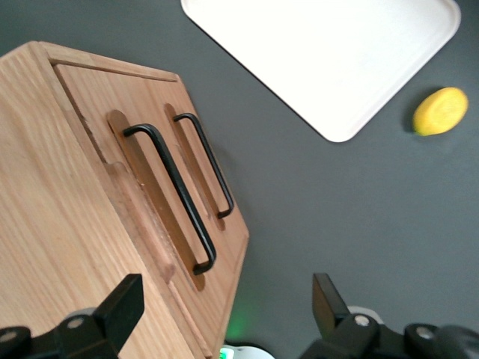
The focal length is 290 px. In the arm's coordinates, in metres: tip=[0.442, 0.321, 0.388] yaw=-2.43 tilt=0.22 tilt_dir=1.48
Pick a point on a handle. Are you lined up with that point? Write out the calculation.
Handle: pixel (148, 129)
Spot straight below the gripper: (271, 149)
Offset right in the picture ≈ -0.097 m
Offset up in the picture ≈ 0.068 m
Picture right, in the arm's axes = (cos(yaw), sin(yaw)) = (cos(-2.43), sin(-2.43)) = (-0.757, -0.653)
Picture up, in the arm's axes = (-sin(yaw), cos(yaw)) = (0.653, -0.757)
Move = offset right × picture right + offset up × picture up = -0.097 × (-0.757, -0.653) + 0.068 × (0.653, -0.757) = (0.118, 0.012) m
Target = tip + move = (0.442, 0.321) + (0.118, 0.012) = (0.560, 0.333) m
Distance to move = √(0.118² + 0.012²) = 0.119 m
Lined up (within 0.02 m)? 0.119 ≥ 0.02, so no
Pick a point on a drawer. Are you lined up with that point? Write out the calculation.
Drawer: pixel (112, 102)
Spot straight below the gripper: (271, 149)
Offset right in the picture ≈ -0.139 m
Offset up in the picture ≈ 0.093 m
Picture right, in the arm's axes = (cos(yaw), sin(yaw)) = (cos(-2.43), sin(-2.43)) = (-0.757, -0.653)
Picture up, in the arm's axes = (-sin(yaw), cos(yaw)) = (0.653, -0.757)
Move = offset right × picture right + offset up × picture up = -0.139 × (-0.757, -0.653) + 0.093 × (0.653, -0.757) = (0.166, 0.020) m
Target = tip + move = (0.442, 0.321) + (0.166, 0.020) = (0.608, 0.341) m
Distance to move = √(0.166² + 0.020²) = 0.167 m
Lined up (within 0.02 m)? 0.167 ≥ 0.02, so no
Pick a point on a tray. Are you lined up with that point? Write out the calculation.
Tray: pixel (334, 59)
Spot straight below the gripper: (271, 149)
Offset right in the picture ≈ 0.104 m
Offset up in the picture ≈ 0.152 m
Picture right, in the arm's axes = (cos(yaw), sin(yaw)) = (cos(-2.43), sin(-2.43)) = (-0.757, -0.653)
Picture up, in the arm's axes = (-sin(yaw), cos(yaw)) = (0.653, -0.757)
Move = offset right × picture right + offset up × picture up = 0.104 × (-0.757, -0.653) + 0.152 × (0.653, -0.757) = (0.021, -0.183) m
Target = tip + move = (0.442, 0.321) + (0.021, -0.183) = (0.463, 0.138) m
Distance to move = √(0.021² + (-0.183)²) = 0.184 m
Lined up (within 0.02 m)? 0.184 ≥ 0.02, so no
